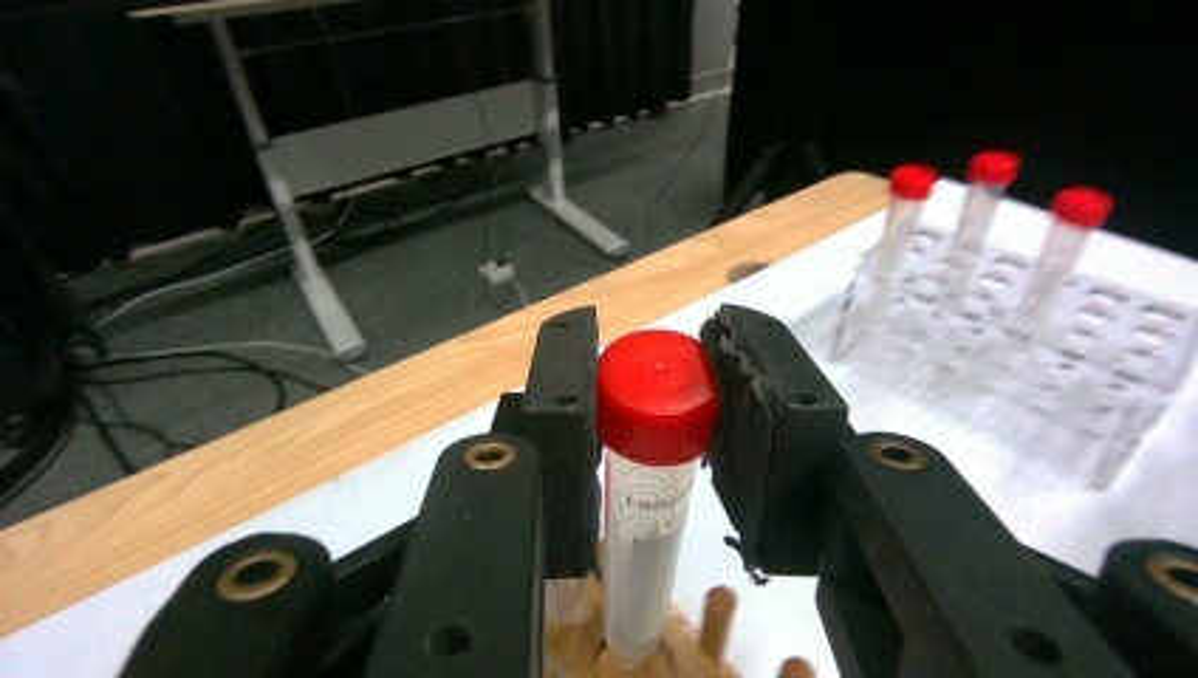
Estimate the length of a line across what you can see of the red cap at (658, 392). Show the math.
Actual span ≈ 1.9 cm
Edge pixels: (658, 331), (658, 464)
Apparent span = 464 - 331 = 133 px
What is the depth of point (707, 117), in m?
2.533
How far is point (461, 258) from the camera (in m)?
1.730
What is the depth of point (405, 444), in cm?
37.8
